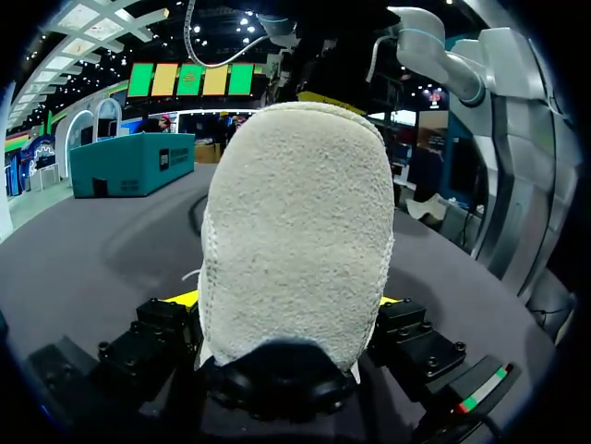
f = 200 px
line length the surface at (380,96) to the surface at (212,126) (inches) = 155
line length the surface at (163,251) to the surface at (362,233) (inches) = 8
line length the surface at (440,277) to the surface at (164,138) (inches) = 24
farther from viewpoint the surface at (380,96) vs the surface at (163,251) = surface at (380,96)
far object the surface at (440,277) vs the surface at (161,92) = surface at (161,92)
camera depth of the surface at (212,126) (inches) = 168
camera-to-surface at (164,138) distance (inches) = 15
